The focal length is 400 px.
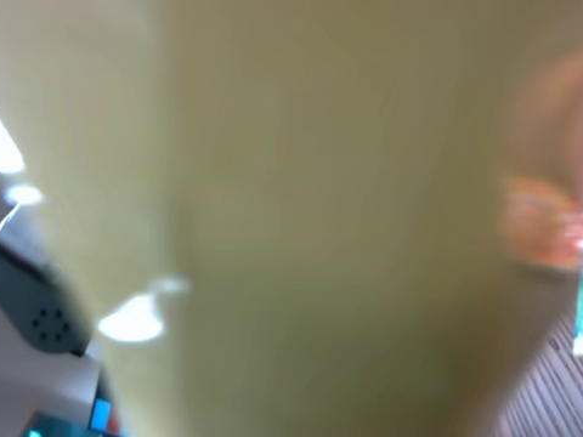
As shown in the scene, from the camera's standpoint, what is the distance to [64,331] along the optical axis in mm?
348

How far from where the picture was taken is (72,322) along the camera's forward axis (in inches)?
13.67

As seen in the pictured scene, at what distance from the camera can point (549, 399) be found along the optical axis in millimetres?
305

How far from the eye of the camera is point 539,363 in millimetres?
324

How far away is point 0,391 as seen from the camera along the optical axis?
2.69 m

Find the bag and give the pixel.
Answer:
(305,208)

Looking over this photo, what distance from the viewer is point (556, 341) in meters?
0.32
